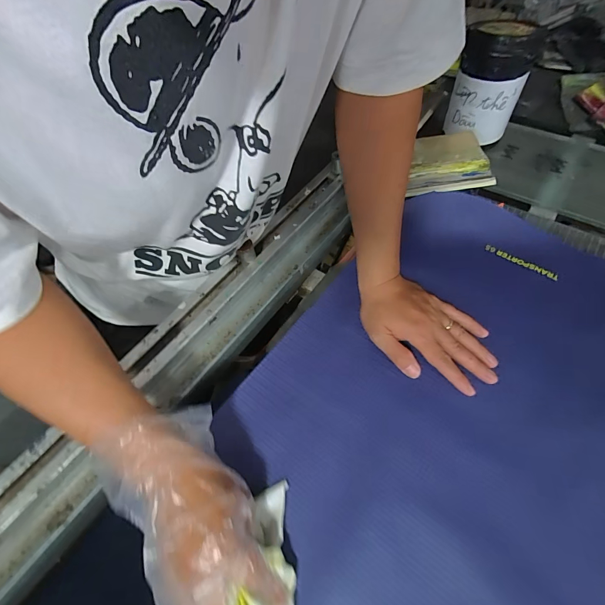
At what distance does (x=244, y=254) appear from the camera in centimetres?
47.3

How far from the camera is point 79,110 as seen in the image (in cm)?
18.9

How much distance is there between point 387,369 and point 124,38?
14.76 inches

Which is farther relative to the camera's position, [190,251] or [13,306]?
[190,251]

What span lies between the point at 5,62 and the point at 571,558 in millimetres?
533

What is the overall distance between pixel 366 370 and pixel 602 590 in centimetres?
27.4

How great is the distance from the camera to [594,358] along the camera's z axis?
0.39m

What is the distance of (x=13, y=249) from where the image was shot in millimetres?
260

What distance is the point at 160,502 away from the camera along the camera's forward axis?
0.913ft

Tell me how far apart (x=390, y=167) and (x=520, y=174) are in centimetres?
36.3

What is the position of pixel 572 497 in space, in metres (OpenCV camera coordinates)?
(0.261, 0.188, 0.329)

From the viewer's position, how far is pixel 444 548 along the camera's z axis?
317 mm

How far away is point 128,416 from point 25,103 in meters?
0.22

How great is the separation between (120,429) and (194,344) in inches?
7.31

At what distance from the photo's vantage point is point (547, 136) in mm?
630

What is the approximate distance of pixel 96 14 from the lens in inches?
6.01

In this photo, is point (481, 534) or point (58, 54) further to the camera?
point (481, 534)

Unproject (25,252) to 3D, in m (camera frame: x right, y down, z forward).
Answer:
(-0.218, -0.039, 0.267)

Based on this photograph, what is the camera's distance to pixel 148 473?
27.9cm

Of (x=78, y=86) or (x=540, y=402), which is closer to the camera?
(x=78, y=86)

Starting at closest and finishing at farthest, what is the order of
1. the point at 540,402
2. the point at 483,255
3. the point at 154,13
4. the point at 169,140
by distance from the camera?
the point at 154,13
the point at 169,140
the point at 540,402
the point at 483,255

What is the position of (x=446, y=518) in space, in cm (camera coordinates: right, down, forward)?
(14.0, 21.0, 33.1)

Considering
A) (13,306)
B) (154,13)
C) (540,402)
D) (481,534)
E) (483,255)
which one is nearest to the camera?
(154,13)
